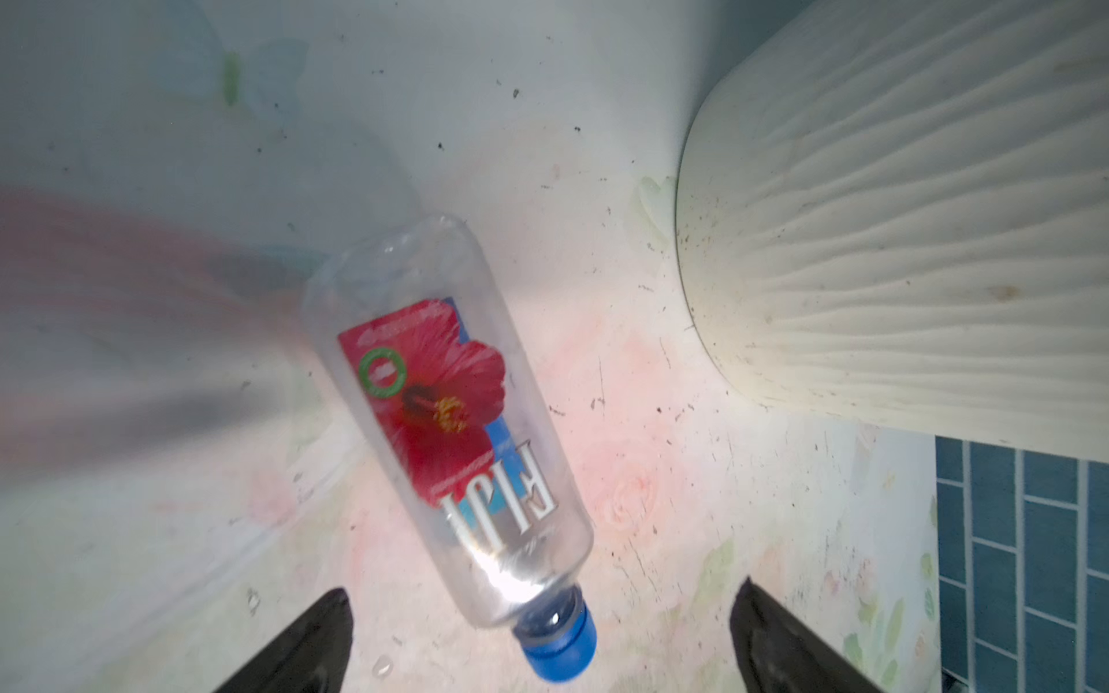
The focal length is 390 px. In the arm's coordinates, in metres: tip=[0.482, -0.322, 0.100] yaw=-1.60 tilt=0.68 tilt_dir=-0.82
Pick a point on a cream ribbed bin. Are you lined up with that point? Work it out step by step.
Cream ribbed bin: at (900, 240)
Going straight down, the gripper lands at: (436, 503)
Offset right in the picture ≈ 0.135 m
Offset up in the picture ≈ 0.096 m
Picture right, in the arm's axes = (cos(yaw), sin(yaw)) = (cos(-1.60), sin(-1.60)) = (-0.029, -1.000)
Picture up, in the arm's axes = (-sin(yaw), cos(yaw)) = (1.000, -0.029)
Move = offset right · picture right + offset up · picture up = 0.135 · (-0.029, -1.000) + 0.096 · (1.000, -0.029) = (0.092, -0.138) m
New position = tip + move = (0.482, -0.322) + (0.092, -0.138) = (0.574, -0.460) m
Distance to move = √(0.092² + (-0.138)²) = 0.166 m
Lined up (within 0.02 m)? 0.166 ≥ 0.02, so no
